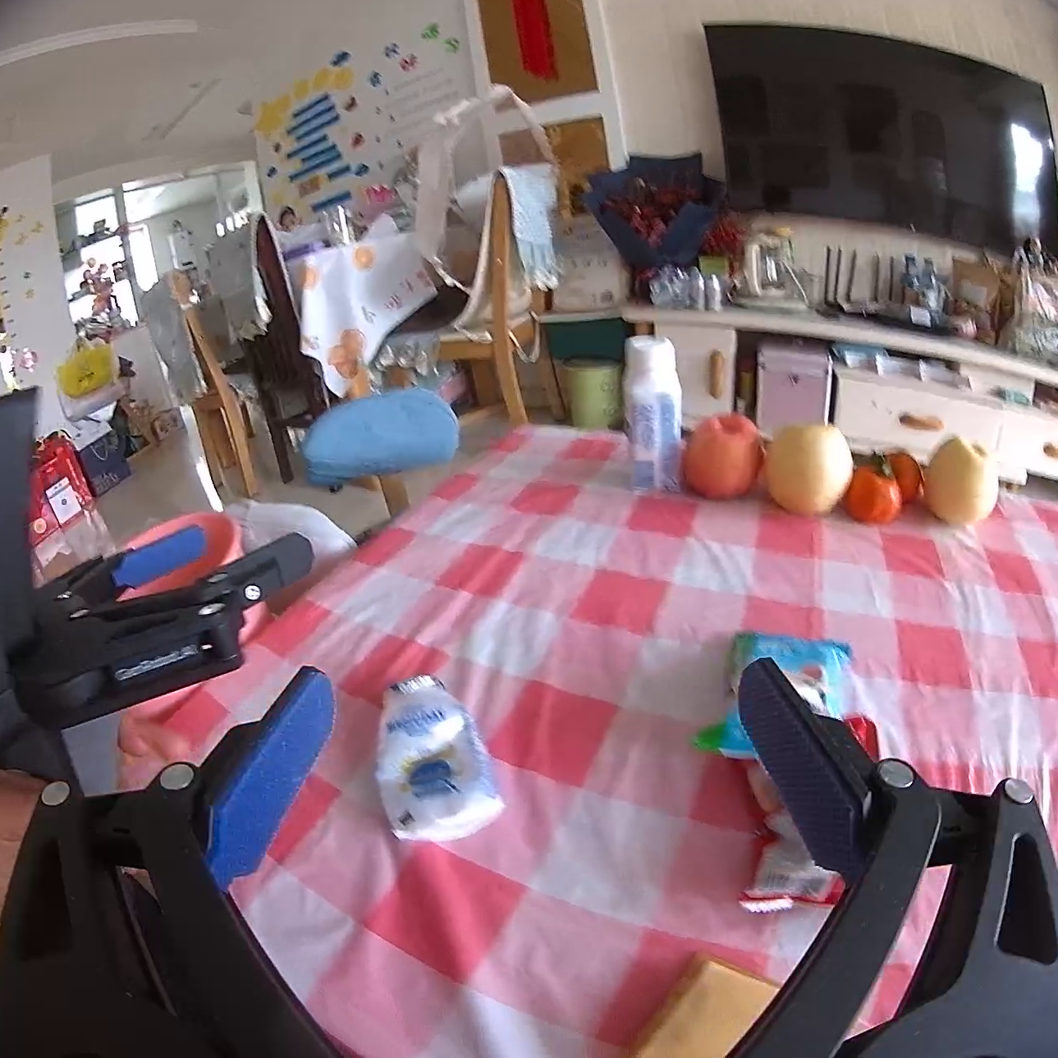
how wide would u say the white milk bottle at (654, 396) is
Reply in plain English.
Close to 4.9cm.

camera to the white milk bottle at (654, 396) distance pls
Reply in plain English.
40.6cm from the camera.

